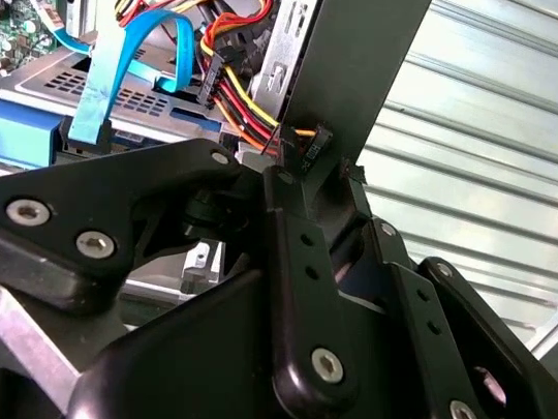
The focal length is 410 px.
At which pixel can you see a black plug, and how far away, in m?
[306, 144], 0.159 m

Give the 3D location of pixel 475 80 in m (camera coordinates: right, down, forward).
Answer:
(0.162, -0.106, 0.332)

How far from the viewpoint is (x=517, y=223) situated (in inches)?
16.43

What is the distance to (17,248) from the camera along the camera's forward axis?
0.062 metres

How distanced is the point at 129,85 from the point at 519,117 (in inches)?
12.54

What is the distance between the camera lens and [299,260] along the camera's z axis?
3.37 inches

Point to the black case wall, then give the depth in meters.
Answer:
(368, 39), 0.145 meters

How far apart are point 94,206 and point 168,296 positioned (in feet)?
0.509

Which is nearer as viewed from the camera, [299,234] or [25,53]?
[299,234]

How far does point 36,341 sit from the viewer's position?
0.063m

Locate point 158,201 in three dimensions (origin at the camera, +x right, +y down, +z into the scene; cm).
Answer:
(-2.8, -0.2, 9.4)

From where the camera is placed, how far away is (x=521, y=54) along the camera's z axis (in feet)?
1.053

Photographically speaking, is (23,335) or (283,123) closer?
(23,335)

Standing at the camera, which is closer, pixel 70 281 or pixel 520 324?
pixel 70 281

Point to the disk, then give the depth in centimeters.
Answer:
(22, 137), 18.0 centimeters

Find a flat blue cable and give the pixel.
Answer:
(111, 70)

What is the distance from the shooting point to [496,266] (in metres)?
0.448

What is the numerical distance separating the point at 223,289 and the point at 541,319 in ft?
1.769

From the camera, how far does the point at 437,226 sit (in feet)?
1.364

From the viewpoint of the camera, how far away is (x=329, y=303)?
79mm

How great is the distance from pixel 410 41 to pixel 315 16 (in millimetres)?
36
